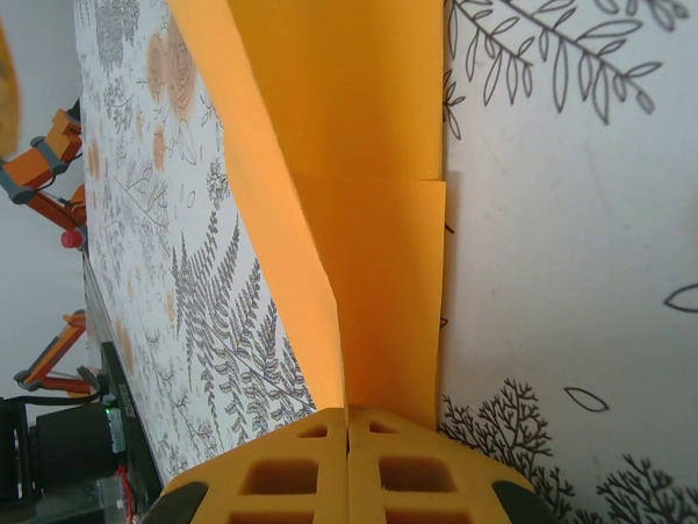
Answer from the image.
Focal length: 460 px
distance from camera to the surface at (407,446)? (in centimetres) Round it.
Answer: 7 cm
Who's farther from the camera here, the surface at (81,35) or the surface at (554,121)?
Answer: The surface at (81,35)
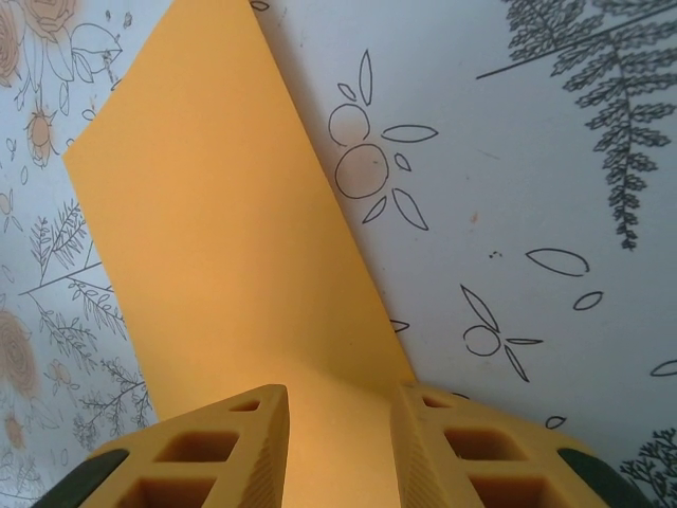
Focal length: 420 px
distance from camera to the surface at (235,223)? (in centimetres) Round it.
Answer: 11 cm
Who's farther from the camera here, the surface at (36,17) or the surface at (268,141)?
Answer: The surface at (36,17)
